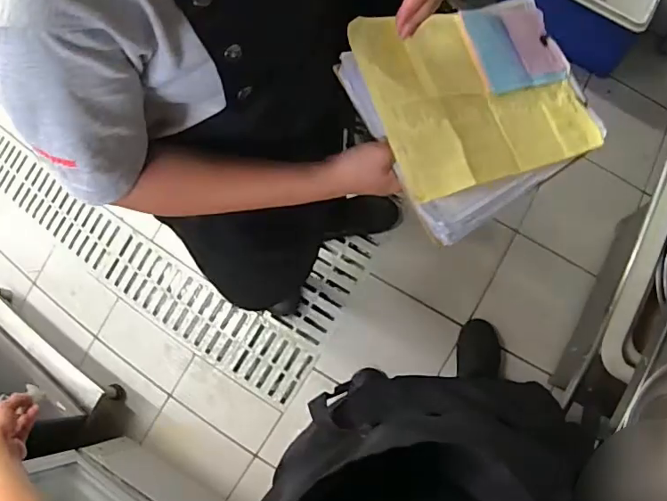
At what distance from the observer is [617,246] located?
134.9 cm

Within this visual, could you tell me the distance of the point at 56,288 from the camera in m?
1.642

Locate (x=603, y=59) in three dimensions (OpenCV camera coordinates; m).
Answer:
(0.822, -0.561, 1.453)

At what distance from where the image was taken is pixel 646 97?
147.0 cm

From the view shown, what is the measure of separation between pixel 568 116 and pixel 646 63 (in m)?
1.070

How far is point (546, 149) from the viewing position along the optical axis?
0.630m

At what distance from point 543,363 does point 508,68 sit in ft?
3.189

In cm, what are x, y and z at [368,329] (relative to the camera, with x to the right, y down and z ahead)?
(9.5, 21.7, 150.4)

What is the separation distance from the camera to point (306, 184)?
0.562m

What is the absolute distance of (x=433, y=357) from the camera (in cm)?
143.6

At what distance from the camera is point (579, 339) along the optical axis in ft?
4.315

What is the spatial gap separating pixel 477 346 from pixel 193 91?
3.889 feet

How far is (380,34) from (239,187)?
0.745 ft

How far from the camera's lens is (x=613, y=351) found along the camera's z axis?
0.906m

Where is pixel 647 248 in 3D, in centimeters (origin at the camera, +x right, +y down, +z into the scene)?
(60.5, 0.9, 94.5)

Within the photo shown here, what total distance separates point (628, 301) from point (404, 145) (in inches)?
24.81

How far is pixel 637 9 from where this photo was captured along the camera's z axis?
1.330m
